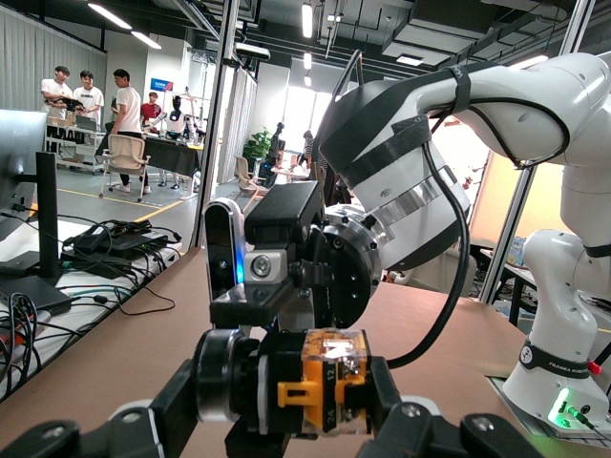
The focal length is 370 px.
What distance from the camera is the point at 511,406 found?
899 mm

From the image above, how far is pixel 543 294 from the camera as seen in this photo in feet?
2.90

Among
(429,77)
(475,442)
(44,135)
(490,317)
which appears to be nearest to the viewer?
(475,442)

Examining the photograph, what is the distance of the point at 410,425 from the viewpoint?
0.343 feet

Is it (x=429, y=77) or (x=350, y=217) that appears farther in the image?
(x=429, y=77)

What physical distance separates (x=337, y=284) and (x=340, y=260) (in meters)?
0.02

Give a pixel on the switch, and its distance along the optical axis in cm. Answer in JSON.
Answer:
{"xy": [325, 383], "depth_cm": 13.0}

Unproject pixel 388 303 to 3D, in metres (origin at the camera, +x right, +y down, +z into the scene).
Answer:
(0.296, 0.263, 1.378)

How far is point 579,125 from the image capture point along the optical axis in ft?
1.32

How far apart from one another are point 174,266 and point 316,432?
4.030ft

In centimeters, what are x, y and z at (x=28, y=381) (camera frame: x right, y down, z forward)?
(-48.4, 25.6, 63.4)

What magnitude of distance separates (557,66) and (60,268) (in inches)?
46.49

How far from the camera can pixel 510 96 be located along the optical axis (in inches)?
14.84

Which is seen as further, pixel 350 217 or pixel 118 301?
pixel 118 301

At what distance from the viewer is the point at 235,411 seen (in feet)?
0.45

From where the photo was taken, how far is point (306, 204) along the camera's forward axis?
9.22 inches

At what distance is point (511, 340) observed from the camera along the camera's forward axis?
1323 mm

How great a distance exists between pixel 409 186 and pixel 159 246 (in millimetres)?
1202
